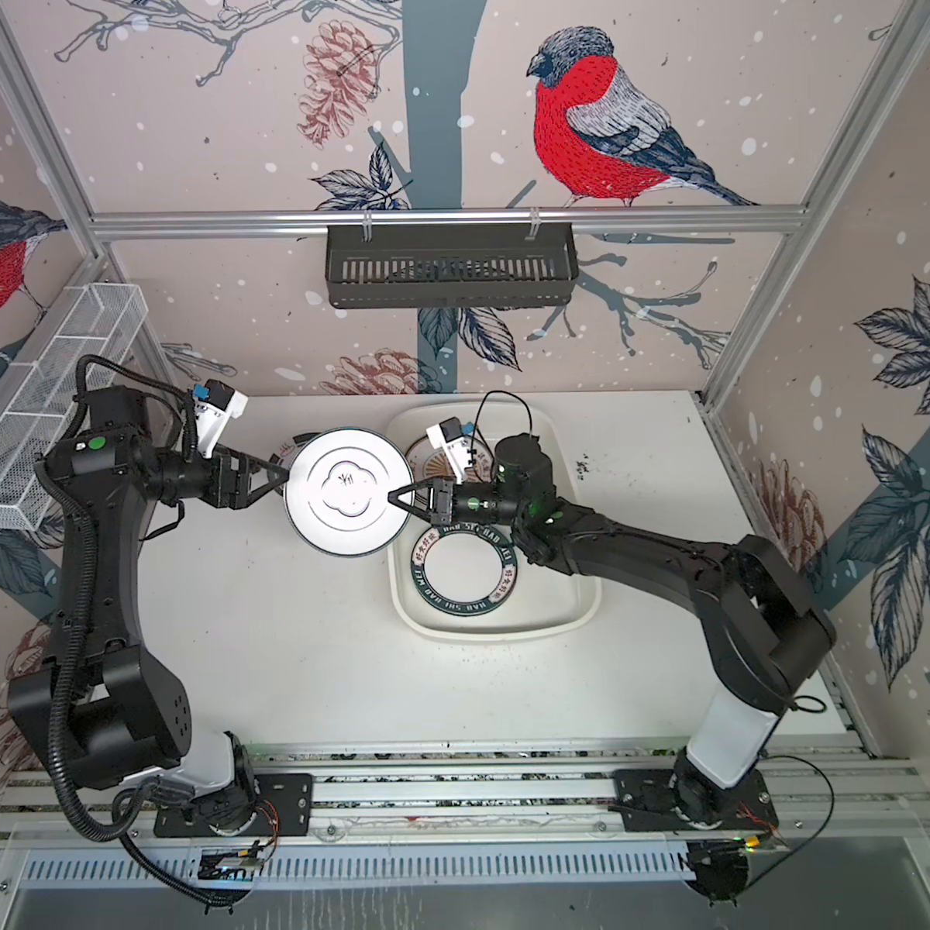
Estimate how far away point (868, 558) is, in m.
0.83
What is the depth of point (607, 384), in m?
1.26
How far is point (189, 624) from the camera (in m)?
0.92
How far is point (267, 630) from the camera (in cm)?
90.9
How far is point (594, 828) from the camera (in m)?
0.74
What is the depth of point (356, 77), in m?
0.81
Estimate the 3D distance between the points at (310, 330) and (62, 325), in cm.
43.3
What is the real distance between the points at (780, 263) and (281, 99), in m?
0.88
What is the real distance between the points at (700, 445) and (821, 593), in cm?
34.8
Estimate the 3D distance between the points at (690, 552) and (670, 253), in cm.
69.1
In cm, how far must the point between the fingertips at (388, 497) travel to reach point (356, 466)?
6.4
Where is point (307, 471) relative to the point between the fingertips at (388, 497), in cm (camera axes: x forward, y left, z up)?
-1.9, 11.2, 3.7
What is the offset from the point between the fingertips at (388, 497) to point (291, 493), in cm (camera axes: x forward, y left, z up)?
-3.5, 13.1, 0.8
